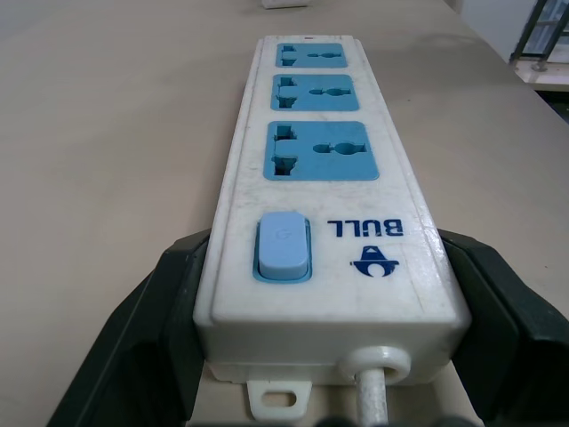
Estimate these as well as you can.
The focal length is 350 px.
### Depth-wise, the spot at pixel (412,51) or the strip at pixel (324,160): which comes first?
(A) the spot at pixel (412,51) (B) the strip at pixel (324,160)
B

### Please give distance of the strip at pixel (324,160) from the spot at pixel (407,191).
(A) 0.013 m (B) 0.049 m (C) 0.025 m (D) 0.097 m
C

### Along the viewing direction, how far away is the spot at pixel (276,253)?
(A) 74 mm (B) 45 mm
A

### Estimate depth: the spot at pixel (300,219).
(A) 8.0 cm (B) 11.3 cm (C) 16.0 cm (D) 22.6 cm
A

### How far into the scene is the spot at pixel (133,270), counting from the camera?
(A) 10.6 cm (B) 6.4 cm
A

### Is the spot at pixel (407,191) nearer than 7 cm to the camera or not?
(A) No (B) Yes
A

